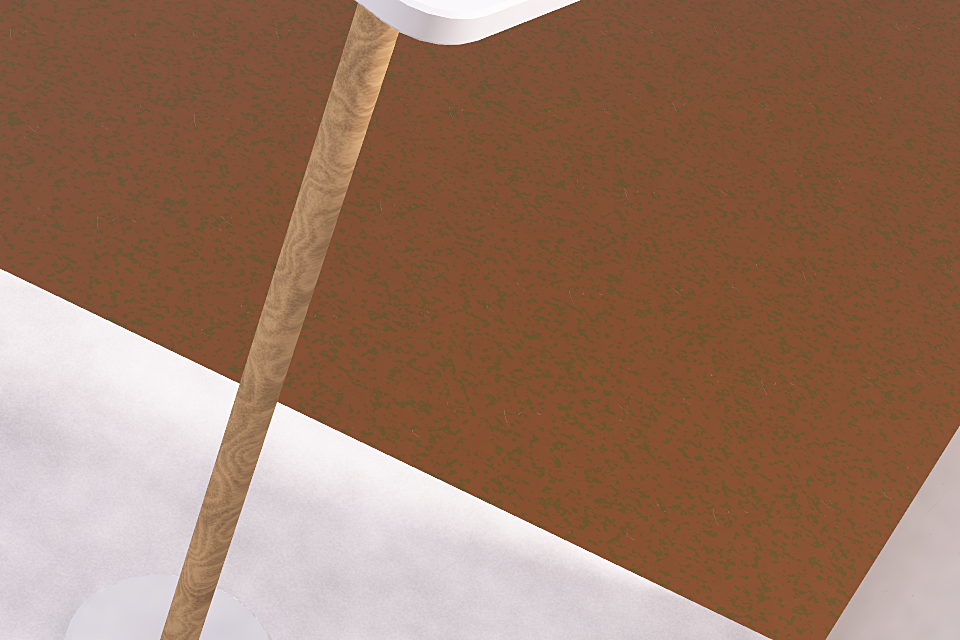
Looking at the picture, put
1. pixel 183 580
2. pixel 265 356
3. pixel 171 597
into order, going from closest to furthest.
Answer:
pixel 265 356, pixel 183 580, pixel 171 597

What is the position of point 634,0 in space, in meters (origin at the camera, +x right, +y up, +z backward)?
(0.206, 0.425, -2.722)

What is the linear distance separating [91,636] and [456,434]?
137.4 centimetres

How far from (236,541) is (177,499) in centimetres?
2.5

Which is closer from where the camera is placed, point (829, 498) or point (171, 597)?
point (171, 597)

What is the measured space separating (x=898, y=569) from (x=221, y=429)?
23.2cm

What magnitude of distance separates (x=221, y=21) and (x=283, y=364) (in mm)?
1909

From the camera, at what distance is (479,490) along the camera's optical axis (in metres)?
1.930

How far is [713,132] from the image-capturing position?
2534mm

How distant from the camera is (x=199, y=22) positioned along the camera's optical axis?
7.792 ft

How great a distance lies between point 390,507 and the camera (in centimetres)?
69.8

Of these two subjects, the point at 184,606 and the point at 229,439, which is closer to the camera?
the point at 229,439

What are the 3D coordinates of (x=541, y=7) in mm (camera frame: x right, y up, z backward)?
(13, 64, -420)

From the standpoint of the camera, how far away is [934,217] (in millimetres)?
2541

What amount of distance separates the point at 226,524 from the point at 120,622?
6.8 cm

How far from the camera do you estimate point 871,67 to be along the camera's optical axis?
2.781 metres

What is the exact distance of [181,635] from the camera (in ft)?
1.967

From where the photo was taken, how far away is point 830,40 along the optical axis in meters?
2.803

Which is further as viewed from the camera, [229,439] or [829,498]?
[829,498]

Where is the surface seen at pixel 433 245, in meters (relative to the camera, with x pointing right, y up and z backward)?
(-0.050, 0.080, -2.192)

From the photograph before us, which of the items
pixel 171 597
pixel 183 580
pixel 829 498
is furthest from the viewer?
pixel 829 498

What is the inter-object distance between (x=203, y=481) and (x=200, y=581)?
9.9 cm

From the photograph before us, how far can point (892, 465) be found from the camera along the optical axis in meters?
2.146
